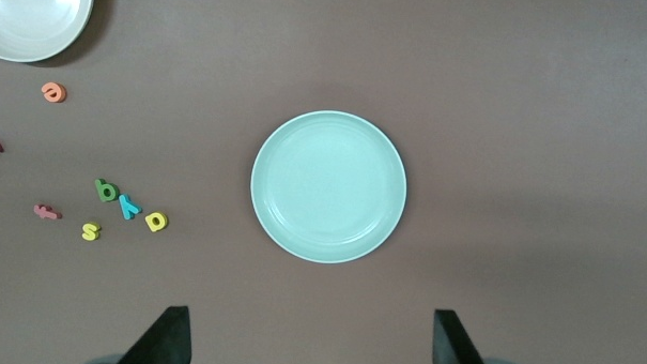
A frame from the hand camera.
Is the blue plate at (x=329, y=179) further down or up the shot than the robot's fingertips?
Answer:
Up.
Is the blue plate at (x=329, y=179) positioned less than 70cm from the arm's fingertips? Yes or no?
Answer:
Yes.
